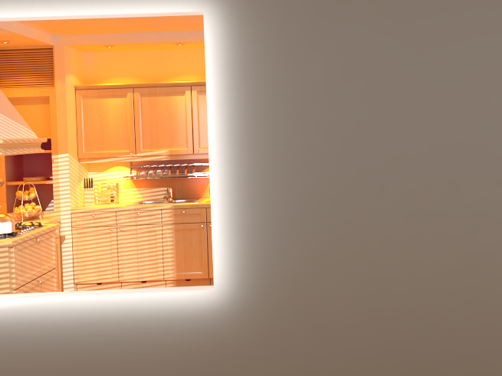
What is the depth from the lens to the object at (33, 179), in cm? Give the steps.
Edges: (22, 180), (47, 178)
True span across the view ~ 25.2 cm
Span in pixels = sqrt((47 - 22)**2 + (180 - 178)**2) = 25 px
Focal length ~ 680 px
Distance from the camera = focal length * true span / span in pixels = 680 * 25.2 / 25 = 685.4 cm
